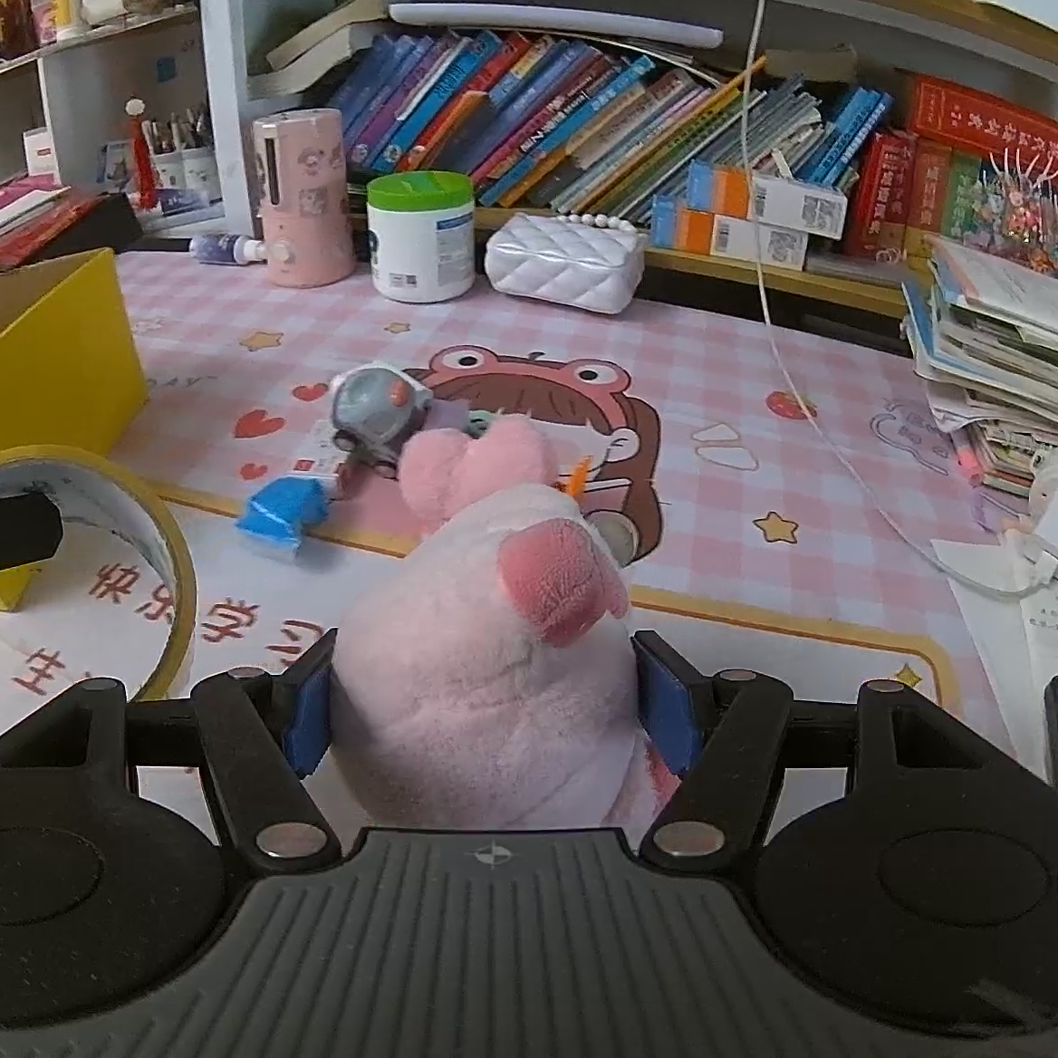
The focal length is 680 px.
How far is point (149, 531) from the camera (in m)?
0.166
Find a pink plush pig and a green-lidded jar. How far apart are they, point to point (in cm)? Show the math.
Pink plush pig: pixel (495, 660), depth ≈ 10.4 cm
Green-lidded jar: pixel (420, 235), depth ≈ 54.4 cm
Gap in the image plane ≈ 24.3 cm
Depth gap = 54.4 − 10.4 = 44.0 cm
Total distance = √(gap in the image plane² + depth gap²) = √(24.3² + 44.0²) = 50.3 cm
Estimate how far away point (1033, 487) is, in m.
0.333
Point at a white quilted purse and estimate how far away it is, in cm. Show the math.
Position in the image: (568, 262)
Edge pixels: (488, 241), (642, 273)
Apparent span = √((642 − 488)² + (273 − 241)²) = 157 px
Real span ≈ 13.5 cm
Depth = focal length × real span / apparent span = 680 × 13.5 / 157 = 58.5 cm
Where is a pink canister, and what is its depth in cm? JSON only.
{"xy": [301, 198], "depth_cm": 57.1}
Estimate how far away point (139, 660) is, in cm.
28.2
